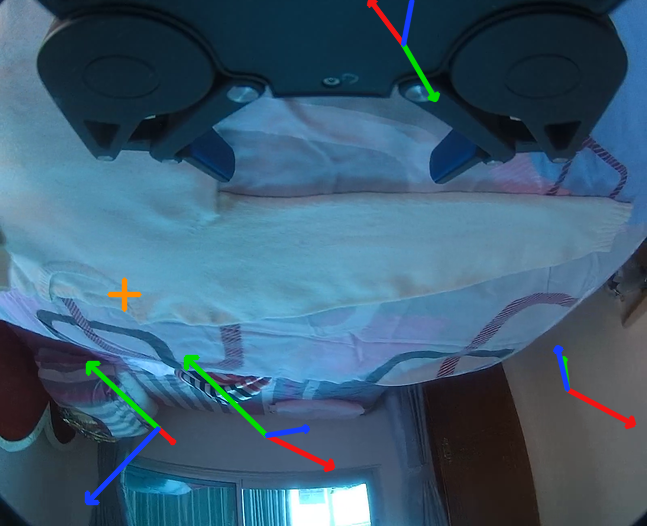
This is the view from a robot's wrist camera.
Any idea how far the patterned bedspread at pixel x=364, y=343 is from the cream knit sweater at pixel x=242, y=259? around 8.1 in
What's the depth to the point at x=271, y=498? around 55.8 in
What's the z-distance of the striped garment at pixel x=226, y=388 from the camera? around 31.0 in
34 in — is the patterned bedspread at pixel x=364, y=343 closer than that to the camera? yes
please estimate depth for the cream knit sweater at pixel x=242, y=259 around 9.3 in
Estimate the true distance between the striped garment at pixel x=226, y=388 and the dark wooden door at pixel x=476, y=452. around 72.1 in
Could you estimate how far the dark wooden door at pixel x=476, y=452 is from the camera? around 61.5 in
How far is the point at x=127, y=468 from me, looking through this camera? around 47.9 in
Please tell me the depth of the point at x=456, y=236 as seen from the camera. around 9.3 in
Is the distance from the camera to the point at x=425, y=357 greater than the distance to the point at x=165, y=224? yes
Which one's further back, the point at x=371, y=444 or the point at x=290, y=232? the point at x=371, y=444
